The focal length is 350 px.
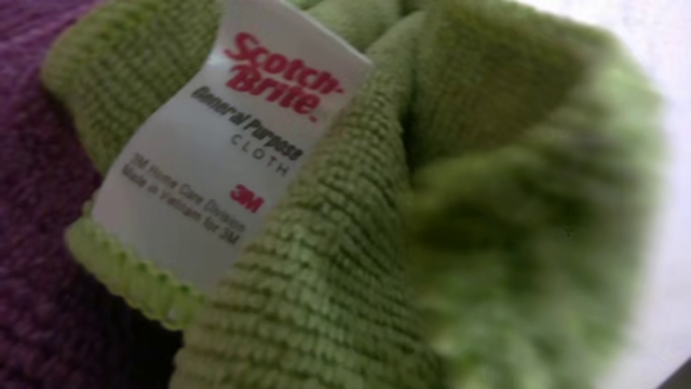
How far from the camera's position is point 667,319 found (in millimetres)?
544
